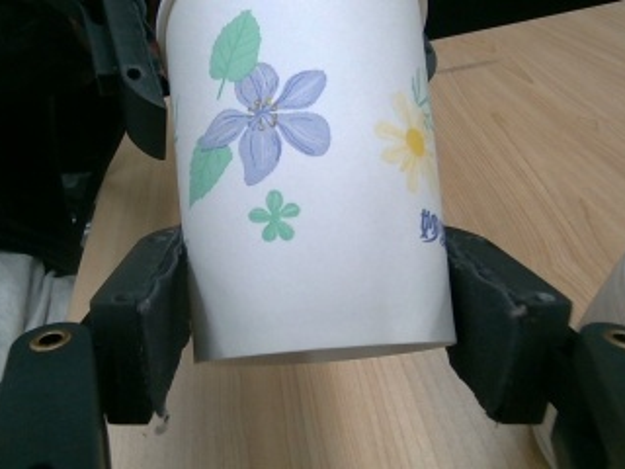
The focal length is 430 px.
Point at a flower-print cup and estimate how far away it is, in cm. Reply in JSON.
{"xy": [307, 180], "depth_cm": 7.3}
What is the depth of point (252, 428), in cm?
21.1
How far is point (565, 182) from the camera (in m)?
0.292
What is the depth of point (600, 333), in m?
0.065
